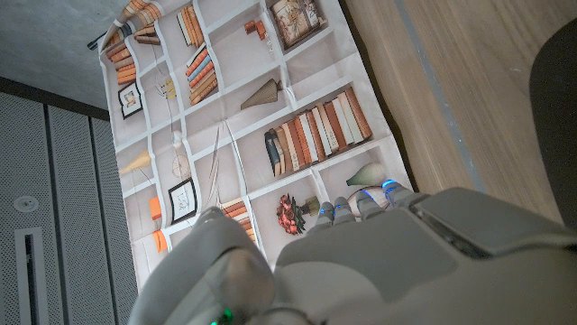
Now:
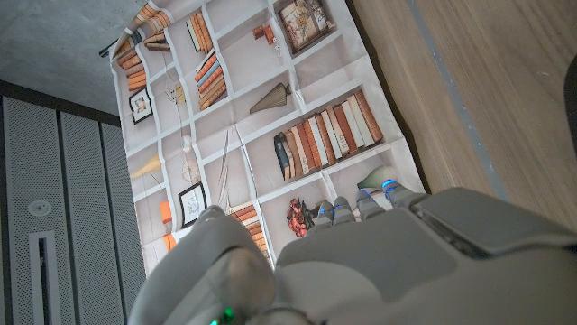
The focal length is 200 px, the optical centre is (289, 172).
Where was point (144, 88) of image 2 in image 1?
[134, 81]
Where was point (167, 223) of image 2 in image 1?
[156, 219]
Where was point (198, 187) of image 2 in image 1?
[188, 183]
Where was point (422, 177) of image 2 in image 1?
[409, 174]
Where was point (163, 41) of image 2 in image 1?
[153, 34]
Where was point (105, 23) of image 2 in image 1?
[93, 15]
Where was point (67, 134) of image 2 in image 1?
[55, 128]
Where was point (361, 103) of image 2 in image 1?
[352, 100]
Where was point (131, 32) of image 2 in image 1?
[120, 24]
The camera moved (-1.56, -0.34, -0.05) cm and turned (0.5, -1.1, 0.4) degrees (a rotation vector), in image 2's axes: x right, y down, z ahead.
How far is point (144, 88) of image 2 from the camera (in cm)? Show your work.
Match in image 1: (134, 81)
Lens distortion: small, but non-square pixels can throw off triangulation
Estimated depth ≈ 73.1 cm
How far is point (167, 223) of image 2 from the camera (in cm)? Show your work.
Match in image 1: (156, 219)
Lens distortion: small
Corrected for the turn = (156, 219) rotated by (-0.5, 1.1, -0.4) degrees = (162, 221)
Disparity in x = 162 − 167 = -5 px, too small to triangulate
Estimated depth ≈ 64.1 cm
